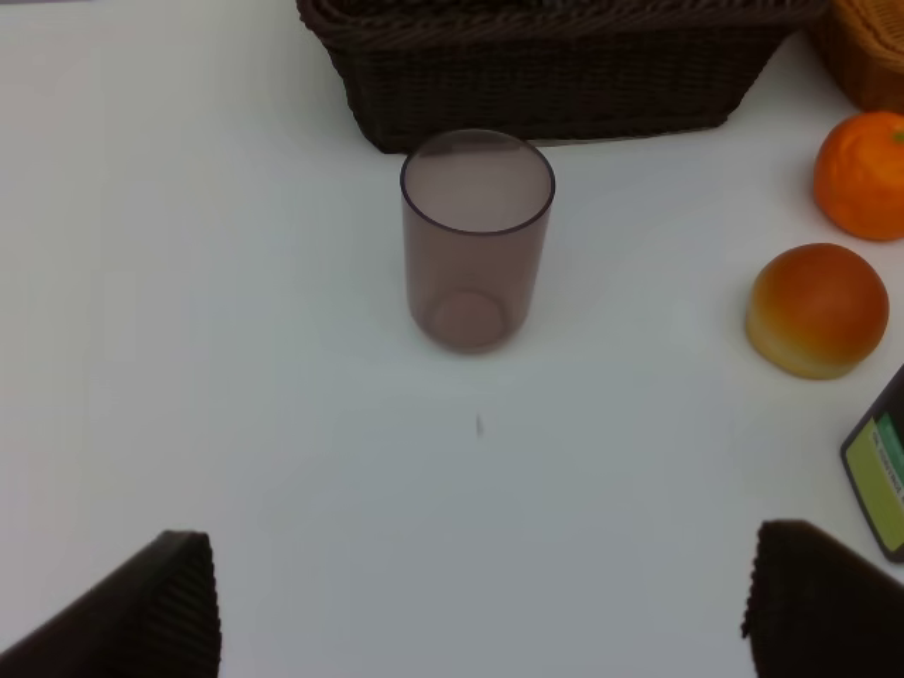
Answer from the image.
Weighing the cup against the reddish-orange fruit for camera distance, the nearer is the cup.
The estimated width of the cup is 64 mm.
The estimated length of the cup is 106 mm.
